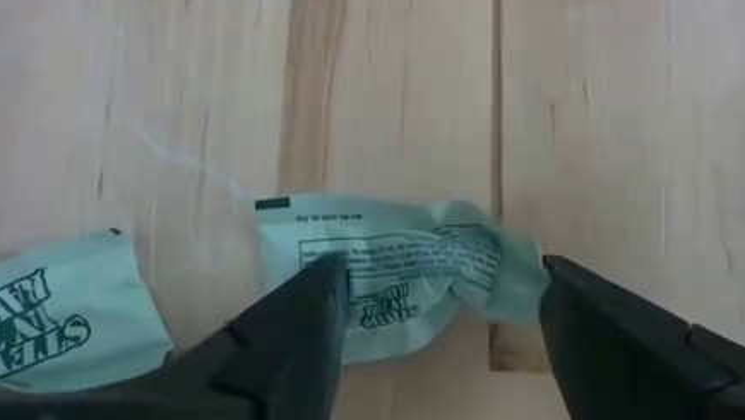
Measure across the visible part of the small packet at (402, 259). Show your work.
Real size ≈ 2.9 cm
Endpoints: (402, 203), (402, 354)
Apparent size = 354 − 203 = 151 px
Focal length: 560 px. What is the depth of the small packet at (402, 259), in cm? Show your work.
Distance from the camera = focal length × real size ÷ apparent size = 560 × 2.9 ÷ 151 = 10.8 cm
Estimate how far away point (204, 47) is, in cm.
11.3
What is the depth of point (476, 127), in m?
0.115
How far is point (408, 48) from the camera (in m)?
0.116
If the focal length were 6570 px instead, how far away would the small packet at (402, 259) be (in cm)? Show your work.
Distance from the camera = focal length × real size ÷ apparent size = 6570 × 2.9 ÷ 151 = 126.2 cm
